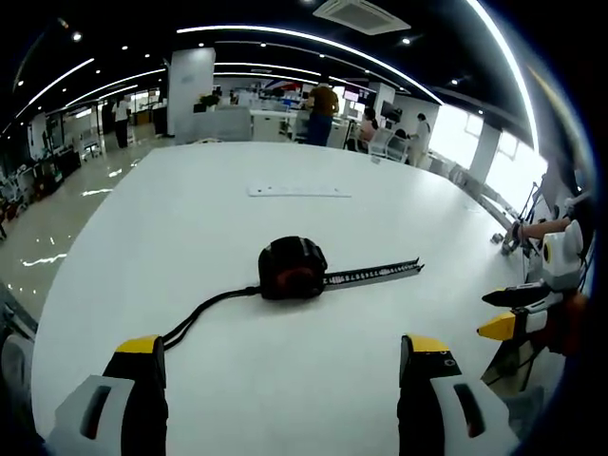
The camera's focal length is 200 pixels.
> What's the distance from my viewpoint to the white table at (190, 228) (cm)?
36.0
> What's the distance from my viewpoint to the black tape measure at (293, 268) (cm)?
23.3
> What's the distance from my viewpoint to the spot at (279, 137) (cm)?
289.8
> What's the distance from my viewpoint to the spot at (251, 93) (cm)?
441.5
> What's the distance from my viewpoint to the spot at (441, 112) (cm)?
369.4
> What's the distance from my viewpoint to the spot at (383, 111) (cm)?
316.2
